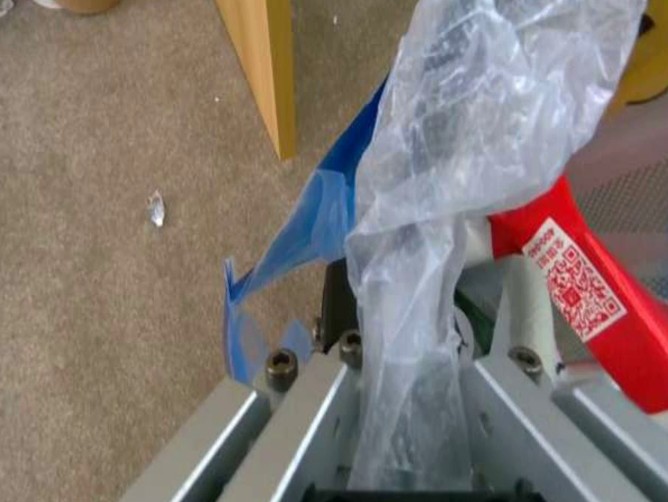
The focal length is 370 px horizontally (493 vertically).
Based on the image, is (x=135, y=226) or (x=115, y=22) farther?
(x=115, y=22)

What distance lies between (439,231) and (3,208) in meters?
0.591

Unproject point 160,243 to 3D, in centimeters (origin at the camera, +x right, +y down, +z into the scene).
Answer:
(-22.3, -0.7, 47.1)

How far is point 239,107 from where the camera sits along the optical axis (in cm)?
54.6

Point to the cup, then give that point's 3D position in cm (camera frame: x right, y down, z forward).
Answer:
(610,299), at (11.3, 1.5, 14.5)

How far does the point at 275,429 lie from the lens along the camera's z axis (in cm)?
7.4

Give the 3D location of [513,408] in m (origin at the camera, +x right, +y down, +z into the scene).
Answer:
(0.038, 0.025, 0.075)

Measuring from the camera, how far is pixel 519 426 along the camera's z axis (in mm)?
73

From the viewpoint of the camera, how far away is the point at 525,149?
9.9 cm

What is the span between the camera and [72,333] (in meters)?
0.429

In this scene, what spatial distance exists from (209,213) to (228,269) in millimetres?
75

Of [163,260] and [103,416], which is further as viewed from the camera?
[163,260]

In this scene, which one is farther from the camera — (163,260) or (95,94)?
(95,94)

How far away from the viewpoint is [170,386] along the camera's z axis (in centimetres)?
41.7

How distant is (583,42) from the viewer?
100 mm

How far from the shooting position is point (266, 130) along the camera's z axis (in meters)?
0.536

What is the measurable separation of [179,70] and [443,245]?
570 mm

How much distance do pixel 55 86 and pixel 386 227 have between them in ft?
2.078
